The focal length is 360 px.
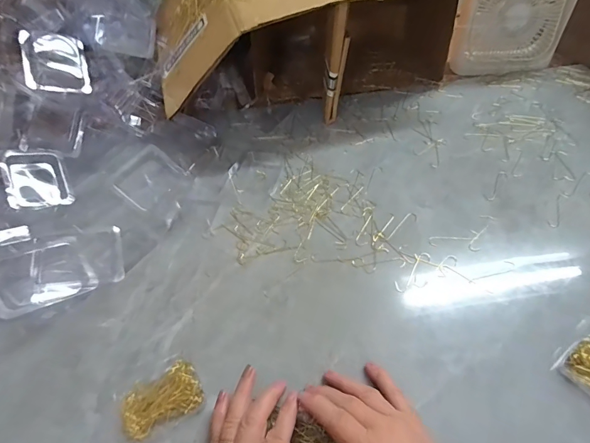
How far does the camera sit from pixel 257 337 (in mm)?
396

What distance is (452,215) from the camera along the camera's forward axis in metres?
0.467

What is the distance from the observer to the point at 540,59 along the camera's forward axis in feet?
2.223

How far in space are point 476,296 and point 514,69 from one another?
1.750ft

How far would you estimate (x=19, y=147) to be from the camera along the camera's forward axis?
562mm

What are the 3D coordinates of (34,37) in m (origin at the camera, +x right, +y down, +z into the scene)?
(-0.360, -0.256, 0.511)

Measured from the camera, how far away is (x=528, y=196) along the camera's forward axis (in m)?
0.472

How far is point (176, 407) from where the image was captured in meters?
0.347

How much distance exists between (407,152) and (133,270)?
427 mm

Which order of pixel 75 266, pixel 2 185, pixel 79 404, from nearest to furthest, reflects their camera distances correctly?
pixel 79 404 → pixel 75 266 → pixel 2 185

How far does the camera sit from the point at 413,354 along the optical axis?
1.186ft

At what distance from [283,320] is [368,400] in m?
0.128

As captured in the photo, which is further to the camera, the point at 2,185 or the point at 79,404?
the point at 2,185

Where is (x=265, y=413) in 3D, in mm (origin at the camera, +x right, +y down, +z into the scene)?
(-25, 163, 313)

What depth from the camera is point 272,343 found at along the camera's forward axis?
390 mm

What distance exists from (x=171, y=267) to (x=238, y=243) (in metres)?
0.088

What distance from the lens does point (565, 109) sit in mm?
588

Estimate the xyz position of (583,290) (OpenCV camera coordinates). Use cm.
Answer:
(31.8, 7.6, 38.1)

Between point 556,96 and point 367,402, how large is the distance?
63.6cm

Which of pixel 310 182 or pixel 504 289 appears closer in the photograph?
pixel 504 289

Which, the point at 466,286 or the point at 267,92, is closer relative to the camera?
the point at 466,286

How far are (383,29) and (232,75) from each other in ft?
1.143

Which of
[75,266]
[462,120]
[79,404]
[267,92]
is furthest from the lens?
[267,92]
